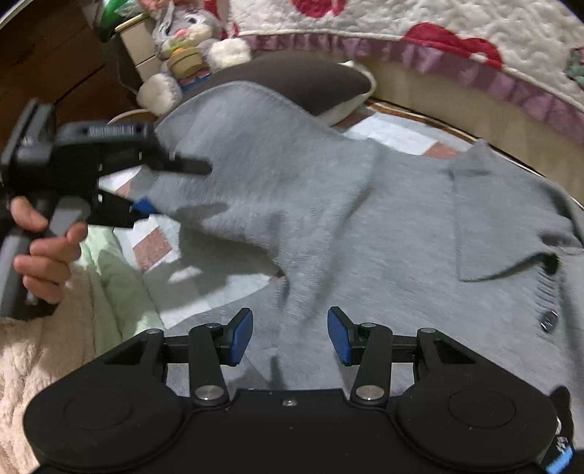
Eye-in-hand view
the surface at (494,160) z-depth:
22.6 centimetres
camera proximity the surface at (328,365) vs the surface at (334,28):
the surface at (328,365)
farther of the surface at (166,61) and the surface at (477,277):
the surface at (166,61)
